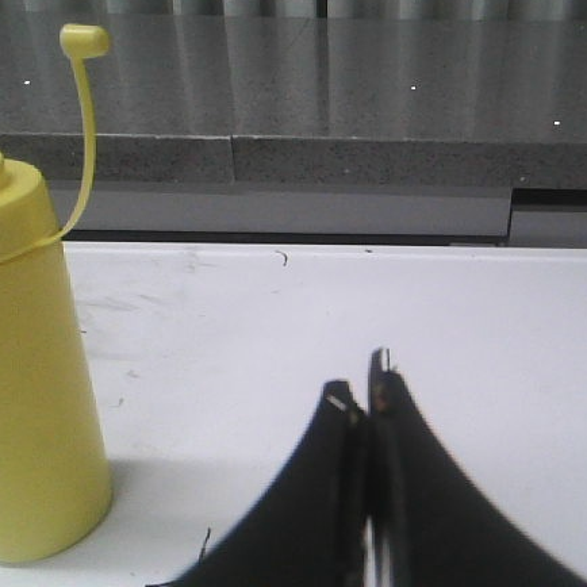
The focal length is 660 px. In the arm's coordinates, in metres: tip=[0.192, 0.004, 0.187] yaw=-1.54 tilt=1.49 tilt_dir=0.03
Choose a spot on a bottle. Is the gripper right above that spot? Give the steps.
Bottle: at (6, 371)
Spot straight below the gripper: below the picture
Error right in the picture ≈ -0.133 m
Error up in the picture ≈ 0.111 m
Picture right, in the arm's axes = (cos(yaw), sin(yaw)) = (cos(-1.54), sin(-1.54)) = (0.031, -1.000)
Picture up, in the arm's axes = (-sin(yaw), cos(yaw)) = (1.000, 0.031)
Move = error right × picture right + error up × picture up = -0.133 × (0.031, -1.000) + 0.111 × (1.000, 0.031) = (0.107, 0.136) m
New position = tip + move = (0.192, 0.004) + (0.107, 0.136) = (0.299, 0.140) m
Length of the move = √(0.107² + 0.136²) = 0.173 m
Lined up (within 0.02 m)? 0.173 ≥ 0.02, so no
